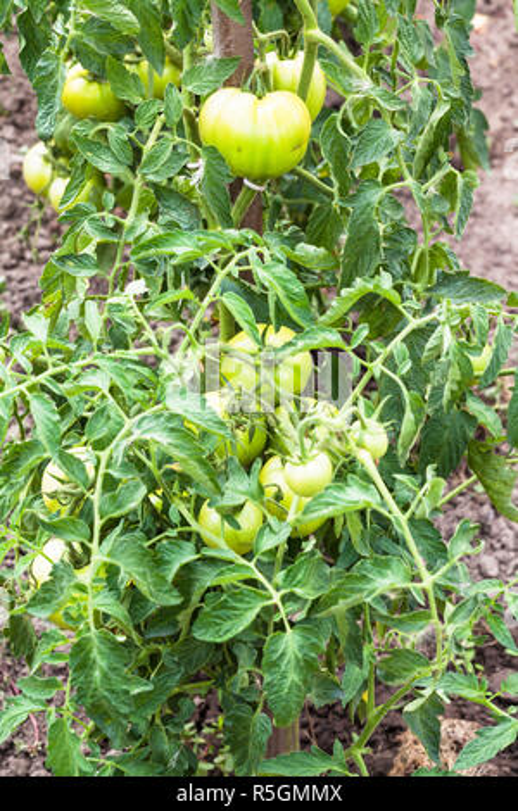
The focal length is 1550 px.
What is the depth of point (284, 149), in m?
1.21
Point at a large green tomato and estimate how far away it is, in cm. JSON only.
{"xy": [256, 132], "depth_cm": 120.4}
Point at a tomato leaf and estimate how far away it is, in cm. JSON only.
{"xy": [290, 668], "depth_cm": 108.2}
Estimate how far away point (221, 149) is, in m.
1.22
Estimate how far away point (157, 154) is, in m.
1.20
